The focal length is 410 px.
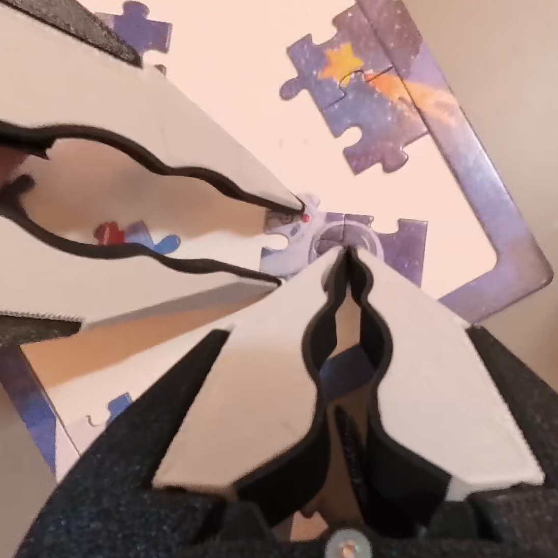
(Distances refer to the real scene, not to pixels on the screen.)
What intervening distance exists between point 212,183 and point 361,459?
0.115 metres

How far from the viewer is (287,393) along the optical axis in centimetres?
7.9

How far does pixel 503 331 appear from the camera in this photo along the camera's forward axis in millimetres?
139

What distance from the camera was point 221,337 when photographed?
0.096 m

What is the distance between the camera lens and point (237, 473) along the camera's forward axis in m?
0.066

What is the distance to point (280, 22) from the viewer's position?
160 mm

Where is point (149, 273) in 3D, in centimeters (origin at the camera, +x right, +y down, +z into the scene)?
(-3.5, -0.1, 12.7)

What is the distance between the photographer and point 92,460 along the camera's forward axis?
0.073 meters

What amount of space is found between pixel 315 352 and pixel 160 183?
4.31 inches

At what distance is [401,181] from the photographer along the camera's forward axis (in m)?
0.149

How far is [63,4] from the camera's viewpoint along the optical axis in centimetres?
10.7

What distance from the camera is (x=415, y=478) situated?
0.064 metres

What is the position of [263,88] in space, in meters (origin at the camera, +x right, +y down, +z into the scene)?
(-0.004, -0.072, 0.163)

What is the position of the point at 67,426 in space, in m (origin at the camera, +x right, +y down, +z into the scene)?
(-0.084, 0.062, 0.188)
